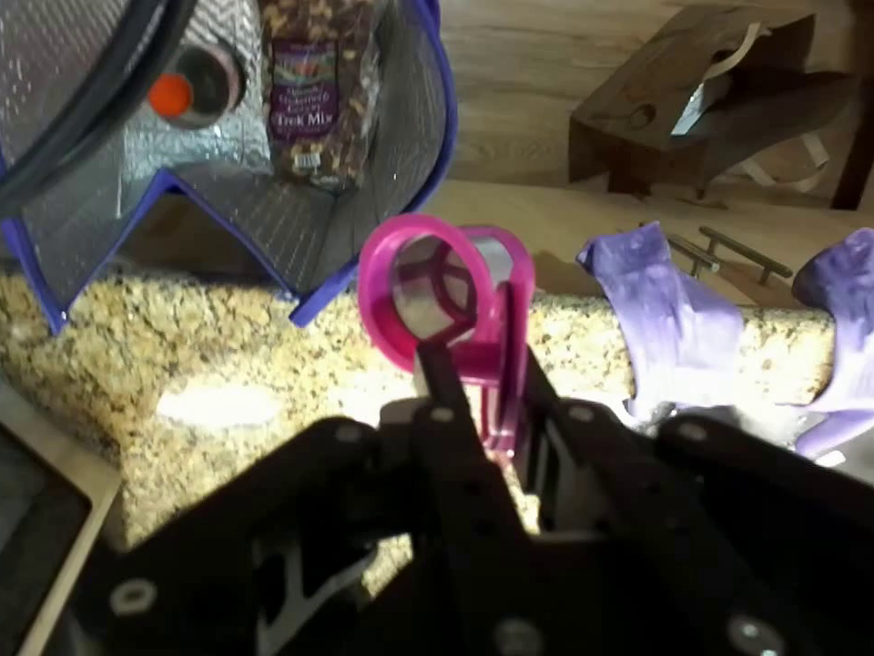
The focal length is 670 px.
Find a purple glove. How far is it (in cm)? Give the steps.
Position in the image: (858, 281)
Edge pixels: (862, 229), (867, 429)
Size in pixels = √((867 - 862)² + (429 - 229)²) = 200 px
Physical size ≈ 20.4 cm
Depth = focal length · physical size / size in pixels = 670 · 20.4 / 200 = 68.3 cm
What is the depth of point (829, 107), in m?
1.048
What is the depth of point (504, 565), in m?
0.081
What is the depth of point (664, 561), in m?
0.083
